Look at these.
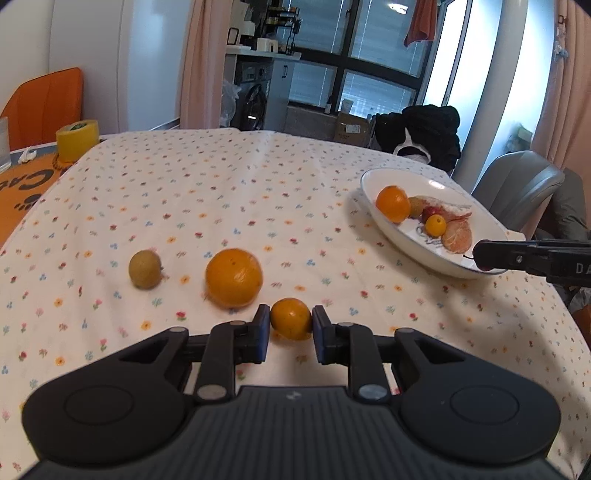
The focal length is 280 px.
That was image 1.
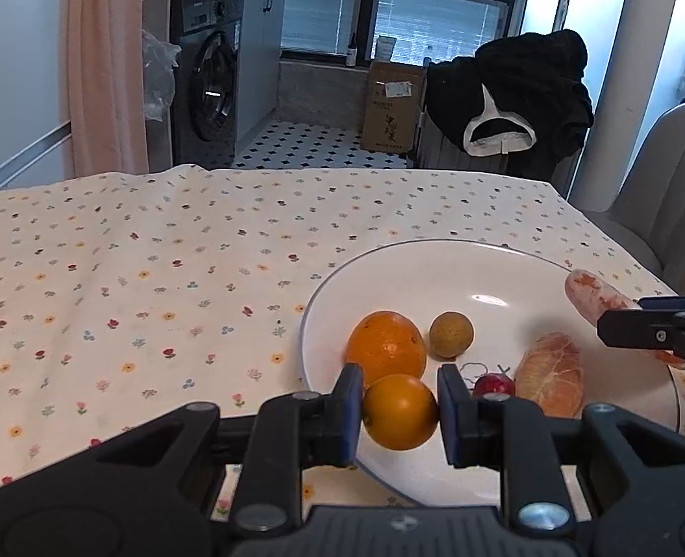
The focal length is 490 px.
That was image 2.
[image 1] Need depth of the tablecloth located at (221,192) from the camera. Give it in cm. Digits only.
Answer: 29.7
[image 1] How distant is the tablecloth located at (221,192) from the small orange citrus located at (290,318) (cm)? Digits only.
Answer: 20.2
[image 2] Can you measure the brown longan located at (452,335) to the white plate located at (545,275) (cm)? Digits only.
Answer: 9.0
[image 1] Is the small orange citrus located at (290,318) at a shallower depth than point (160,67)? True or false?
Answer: true
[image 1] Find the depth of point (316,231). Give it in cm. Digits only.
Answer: 27.0
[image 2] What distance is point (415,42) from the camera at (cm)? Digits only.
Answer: 248.1
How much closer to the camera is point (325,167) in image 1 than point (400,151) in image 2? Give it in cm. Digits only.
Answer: 200.3
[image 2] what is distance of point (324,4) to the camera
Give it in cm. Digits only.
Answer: 243.7
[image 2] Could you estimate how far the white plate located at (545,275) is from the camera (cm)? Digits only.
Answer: 30.2
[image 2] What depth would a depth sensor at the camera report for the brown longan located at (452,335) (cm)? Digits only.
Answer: 26.2
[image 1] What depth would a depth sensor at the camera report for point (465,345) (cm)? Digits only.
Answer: 18.4
